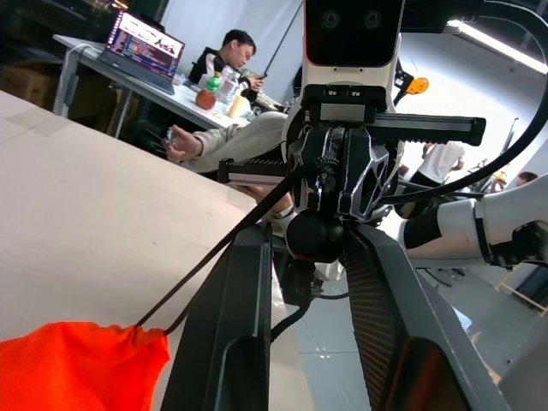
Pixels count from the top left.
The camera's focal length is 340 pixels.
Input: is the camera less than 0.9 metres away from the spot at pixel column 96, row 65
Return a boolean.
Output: false
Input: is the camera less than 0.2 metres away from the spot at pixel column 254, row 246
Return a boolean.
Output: true
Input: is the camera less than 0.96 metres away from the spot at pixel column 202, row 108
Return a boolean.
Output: false
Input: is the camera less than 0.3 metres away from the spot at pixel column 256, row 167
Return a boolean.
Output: true
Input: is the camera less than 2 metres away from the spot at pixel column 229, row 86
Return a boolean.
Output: true
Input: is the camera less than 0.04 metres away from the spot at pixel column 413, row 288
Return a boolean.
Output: false
